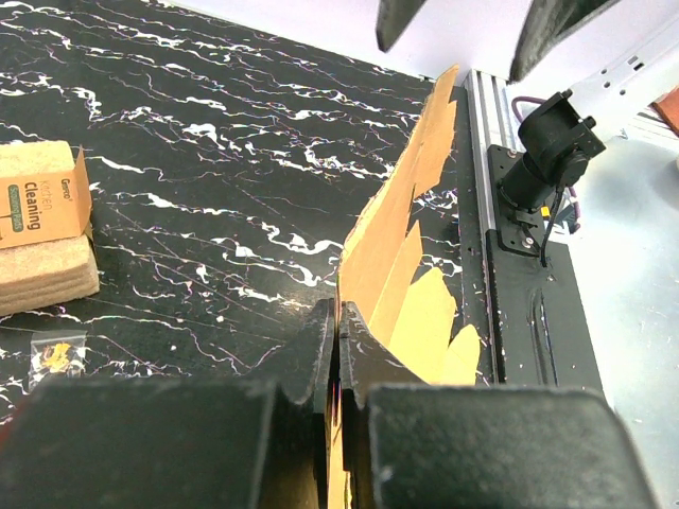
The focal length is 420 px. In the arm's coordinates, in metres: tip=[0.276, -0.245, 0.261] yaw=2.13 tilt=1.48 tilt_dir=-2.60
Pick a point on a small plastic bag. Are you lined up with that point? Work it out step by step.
Small plastic bag: at (57, 352)
Going straight down, the gripper lands at: (274, 446)
Gap right in the image: about -0.186 m
Gap up in the image: about 0.059 m
Image right, in the arm's axes = (cos(yaw), sin(yaw)) = (cos(2.13), sin(2.13)) = (-0.531, 0.848)
Image up, in the arm's axes = (-sin(yaw), cos(yaw)) = (-0.848, -0.531)
Move = gap right * image right + gap up * image up = -0.186 * (-0.531, 0.848) + 0.059 * (-0.848, -0.531) = (0.049, -0.189) m
New position = tip + move = (0.276, -0.245) + (0.049, -0.189) = (0.325, -0.434) m
Distance to move = sqrt(0.049^2 + (-0.189)^2) = 0.195 m
Lined up (within 0.02 m)? 0.195 >= 0.02, so no
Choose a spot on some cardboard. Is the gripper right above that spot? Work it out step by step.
Cardboard: at (46, 198)
Going straight down, the gripper lands at: (274, 446)
Gap right in the image: about -0.226 m
Gap up in the image: about 0.179 m
Image right, in the arm's axes = (cos(yaw), sin(yaw)) = (cos(2.13), sin(2.13)) = (-0.531, 0.848)
Image up, in the arm's axes = (-sin(yaw), cos(yaw)) = (-0.848, -0.531)
Move = gap right * image right + gap up * image up = -0.226 * (-0.531, 0.848) + 0.179 * (-0.848, -0.531) = (-0.032, -0.287) m
New position = tip + move = (0.276, -0.245) + (-0.032, -0.287) = (0.244, -0.532) m
Distance to move = sqrt((-0.032)^2 + (-0.287)^2) = 0.289 m
Lined up (within 0.02 m)? 0.289 >= 0.02, so no
